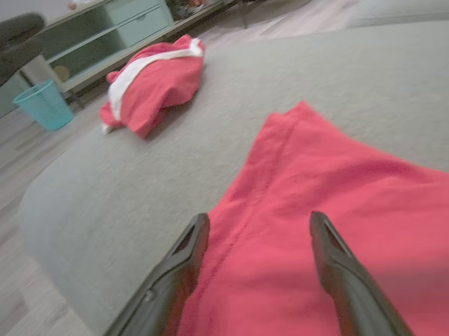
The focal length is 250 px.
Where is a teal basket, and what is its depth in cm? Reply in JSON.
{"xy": [45, 104], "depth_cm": 144.9}
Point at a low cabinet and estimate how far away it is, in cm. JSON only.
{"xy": [106, 29], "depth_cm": 168.5}
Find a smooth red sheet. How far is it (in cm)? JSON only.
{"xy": [386, 198], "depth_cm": 11.6}
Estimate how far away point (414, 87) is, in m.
0.195
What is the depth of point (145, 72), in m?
0.288
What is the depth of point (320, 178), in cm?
12.7
